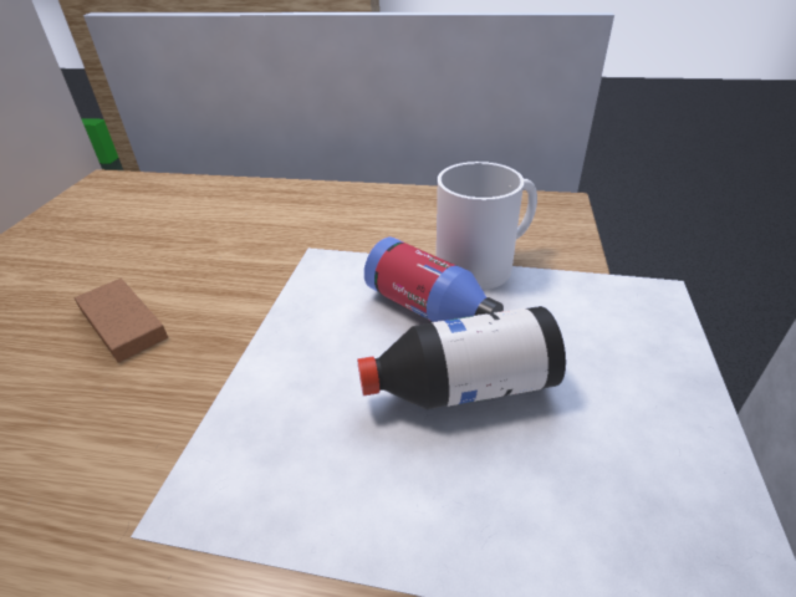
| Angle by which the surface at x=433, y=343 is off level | 15° |
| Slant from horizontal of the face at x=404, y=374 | 60° |
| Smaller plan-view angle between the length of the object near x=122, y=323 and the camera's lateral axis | 47° |
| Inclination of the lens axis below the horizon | 38° |
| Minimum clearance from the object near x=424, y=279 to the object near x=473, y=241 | 0.7 inches |
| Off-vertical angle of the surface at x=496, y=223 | 0° |
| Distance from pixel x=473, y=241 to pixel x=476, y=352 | 6.1 inches |
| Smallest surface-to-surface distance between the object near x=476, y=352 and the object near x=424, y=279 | 0.2 inches |
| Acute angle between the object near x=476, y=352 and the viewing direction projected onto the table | 80° |
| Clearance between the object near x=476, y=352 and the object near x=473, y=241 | 3.6 inches |
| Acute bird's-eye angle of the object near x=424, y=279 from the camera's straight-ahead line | 47° |
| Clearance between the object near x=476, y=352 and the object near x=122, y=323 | 8.1 inches |
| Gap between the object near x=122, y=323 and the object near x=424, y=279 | 7.8 inches |
